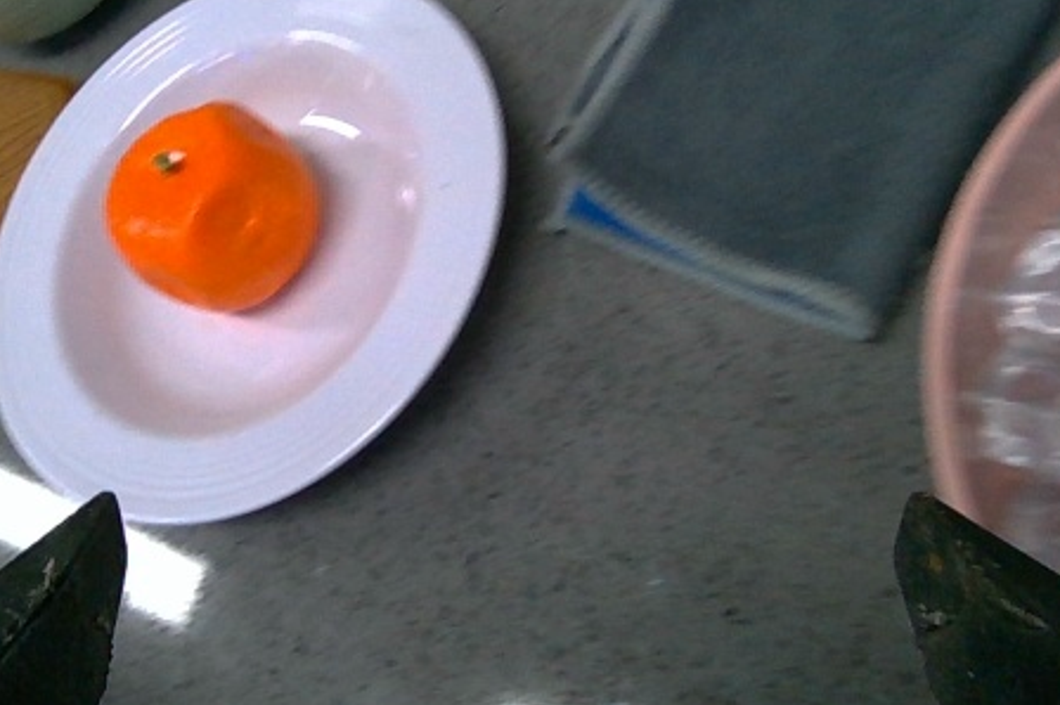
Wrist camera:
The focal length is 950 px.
Please report the distance between the lens and the orange at pixel (211, 207).
A. 57.9 centimetres
B. 32.1 centimetres
-> B
How broad is the orange at pixel (211, 207)?
A. 4.4 centimetres
B. 12.7 centimetres
C. 7.5 centimetres
D. 21.7 centimetres
-> C
